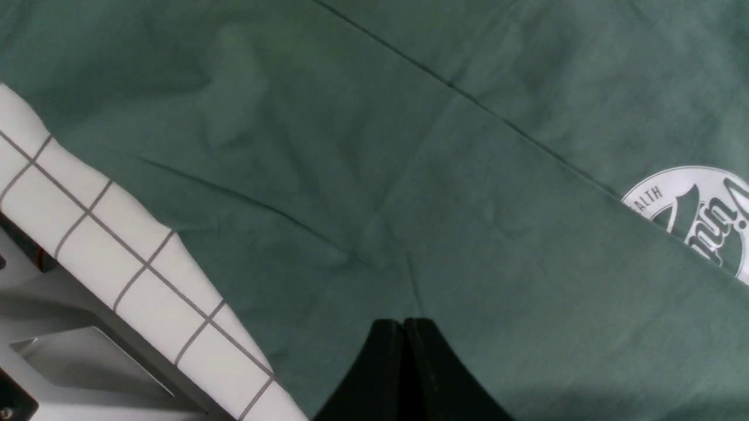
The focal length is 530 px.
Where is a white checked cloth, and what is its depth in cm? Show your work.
Location: (84, 220)
Edge pixels: (107, 304), (171, 231)
Size in pixels = sqrt((171 - 107)^2 + (304 - 231)^2) = 97 px
Physical size ≈ 5.8 cm
Depth = focal length * physical size / size in pixels = 530 * 5.8 / 97 = 31.7 cm
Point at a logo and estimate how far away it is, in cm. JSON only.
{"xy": [690, 197], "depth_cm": 26.4}
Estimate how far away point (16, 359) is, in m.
0.34
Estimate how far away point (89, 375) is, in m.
0.47
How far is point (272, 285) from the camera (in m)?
0.29
